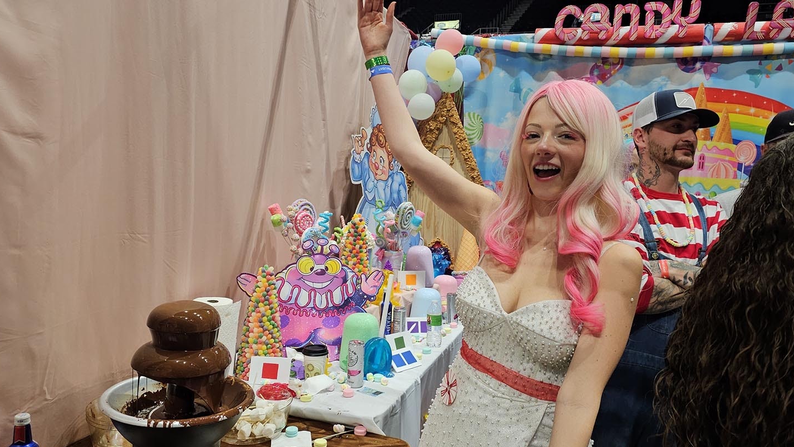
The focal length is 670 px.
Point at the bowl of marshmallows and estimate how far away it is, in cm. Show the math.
Location: (262, 416)
Edge pixels: (236, 443), (289, 389)
Size in pixels = sqrt((289 - 236)**2 + (443 - 389)**2) = 76 px
True size ~ 18.4 cm
Depth = focal length * true size / size in pixels = 670 * 18.4 / 76 = 162.2 cm
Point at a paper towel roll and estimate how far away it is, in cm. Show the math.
Location: (227, 325)
Edge pixels: (221, 297), (233, 373)
Size in pixels = sqrt((233 - 221)**2 + (373 - 297)**2) = 77 px
True size ~ 20.7 cm
Depth = focal length * true size / size in pixels = 670 * 20.7 / 77 = 180.1 cm
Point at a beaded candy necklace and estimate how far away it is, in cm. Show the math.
Location: (658, 221)
Edge pixels: (631, 175), (693, 241)
Size in pixels = sqrt((693 - 631)**2 + (241 - 175)**2) = 91 px
True size ~ 25.4 cm
Depth = focal length * true size / size in pixels = 670 * 25.4 / 91 = 187.0 cm
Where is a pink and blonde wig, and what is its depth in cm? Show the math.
Location: (578, 203)
Edge pixels: (572, 320), (578, 79)
Size in pixels = sqrt((578 - 572)**2 + (320 - 79)**2) = 241 px
True size ~ 47.4 cm
Depth = focal length * true size / size in pixels = 670 * 47.4 / 241 = 131.8 cm
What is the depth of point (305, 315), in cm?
217.7
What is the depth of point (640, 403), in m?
1.878
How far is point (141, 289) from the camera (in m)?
1.748
